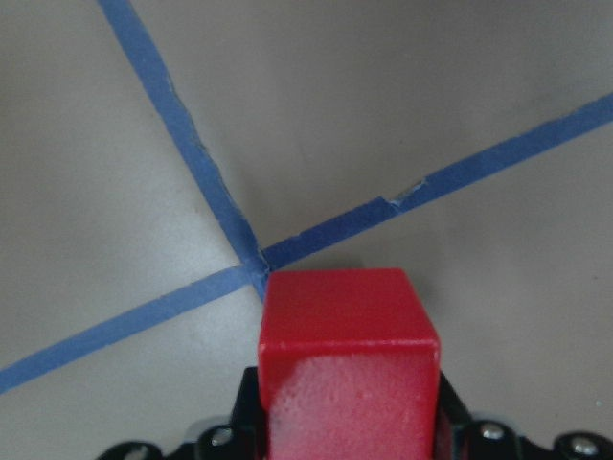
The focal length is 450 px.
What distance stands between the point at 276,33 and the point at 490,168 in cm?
8.8

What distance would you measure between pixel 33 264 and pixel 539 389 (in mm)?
214

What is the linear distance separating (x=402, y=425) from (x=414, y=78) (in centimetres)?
10.9

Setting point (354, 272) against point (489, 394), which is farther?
point (489, 394)

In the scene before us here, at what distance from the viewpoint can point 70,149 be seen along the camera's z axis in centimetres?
15.4

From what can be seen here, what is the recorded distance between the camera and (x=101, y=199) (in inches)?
6.30

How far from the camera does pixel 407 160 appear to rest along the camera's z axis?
0.159m

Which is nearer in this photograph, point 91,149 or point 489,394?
point 91,149

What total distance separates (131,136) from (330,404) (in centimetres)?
10.9

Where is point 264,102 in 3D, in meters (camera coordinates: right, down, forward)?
(-0.015, -0.043, 0.151)

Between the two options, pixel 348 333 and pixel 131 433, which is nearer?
pixel 348 333

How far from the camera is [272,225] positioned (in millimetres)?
165

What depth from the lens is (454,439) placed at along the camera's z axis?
0.116 metres

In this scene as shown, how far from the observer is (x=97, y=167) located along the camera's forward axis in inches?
6.16

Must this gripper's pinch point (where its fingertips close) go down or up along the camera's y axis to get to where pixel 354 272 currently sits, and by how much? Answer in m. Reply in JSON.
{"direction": "up", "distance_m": 0.043}

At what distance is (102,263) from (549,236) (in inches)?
6.71

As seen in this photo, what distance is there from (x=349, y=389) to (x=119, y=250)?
0.328 ft

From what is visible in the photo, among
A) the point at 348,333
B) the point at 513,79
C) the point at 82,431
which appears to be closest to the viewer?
the point at 348,333

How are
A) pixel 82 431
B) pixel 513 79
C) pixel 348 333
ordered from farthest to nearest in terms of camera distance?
pixel 82 431 > pixel 513 79 > pixel 348 333

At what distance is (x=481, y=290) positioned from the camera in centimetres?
17.7

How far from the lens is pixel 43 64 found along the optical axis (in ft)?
0.476

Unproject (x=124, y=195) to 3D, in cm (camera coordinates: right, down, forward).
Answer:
(-6.6, -1.2, 16.0)

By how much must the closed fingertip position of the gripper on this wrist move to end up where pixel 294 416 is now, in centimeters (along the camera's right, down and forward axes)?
(-1.6, -0.6, -3.6)

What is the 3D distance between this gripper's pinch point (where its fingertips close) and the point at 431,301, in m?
0.051

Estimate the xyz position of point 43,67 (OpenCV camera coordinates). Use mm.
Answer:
(-87, -53, 145)

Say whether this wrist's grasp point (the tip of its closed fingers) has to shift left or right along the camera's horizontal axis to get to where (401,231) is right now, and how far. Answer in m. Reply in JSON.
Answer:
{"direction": "right", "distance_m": 0.023}

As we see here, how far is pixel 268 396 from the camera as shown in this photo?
123mm
